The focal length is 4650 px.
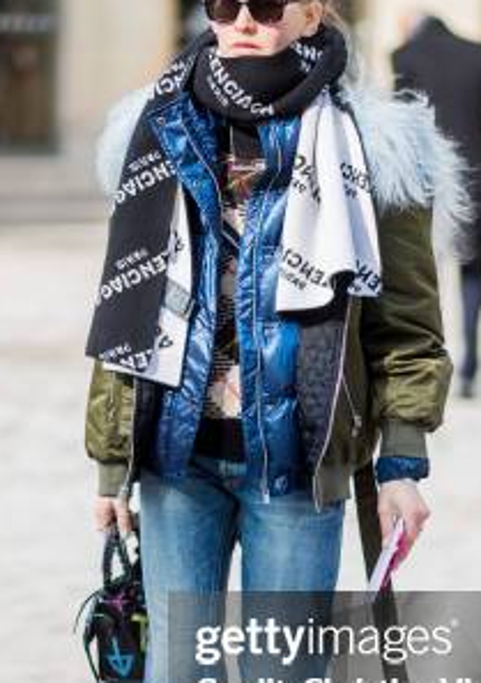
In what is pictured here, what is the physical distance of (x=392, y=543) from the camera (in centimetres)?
775

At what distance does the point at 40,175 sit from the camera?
4092 cm

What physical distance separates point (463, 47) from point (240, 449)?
44.2 feet

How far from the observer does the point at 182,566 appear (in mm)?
7747

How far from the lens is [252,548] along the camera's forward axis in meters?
7.77

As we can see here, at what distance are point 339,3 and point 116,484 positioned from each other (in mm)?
965

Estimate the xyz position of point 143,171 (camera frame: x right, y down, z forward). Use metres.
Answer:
(-0.16, -0.28, 7.72)

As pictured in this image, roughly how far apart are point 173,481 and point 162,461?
7 cm

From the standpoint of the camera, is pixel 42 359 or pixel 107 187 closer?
pixel 107 187

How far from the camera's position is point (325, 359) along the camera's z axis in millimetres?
7596

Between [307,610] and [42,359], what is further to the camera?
[42,359]

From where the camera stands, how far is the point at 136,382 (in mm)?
7608

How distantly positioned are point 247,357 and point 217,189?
299 millimetres

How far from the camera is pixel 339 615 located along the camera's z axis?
7902mm

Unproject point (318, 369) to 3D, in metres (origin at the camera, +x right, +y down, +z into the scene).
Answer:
(0.13, 0.05, 7.58)

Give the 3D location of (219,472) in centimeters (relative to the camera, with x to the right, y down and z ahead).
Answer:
(-3, 22, 768)

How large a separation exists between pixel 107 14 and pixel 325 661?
33613 mm

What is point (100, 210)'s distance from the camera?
1501 inches

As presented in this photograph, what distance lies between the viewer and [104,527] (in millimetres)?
7923

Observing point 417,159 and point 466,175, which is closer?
point 417,159

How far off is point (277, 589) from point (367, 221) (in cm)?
63
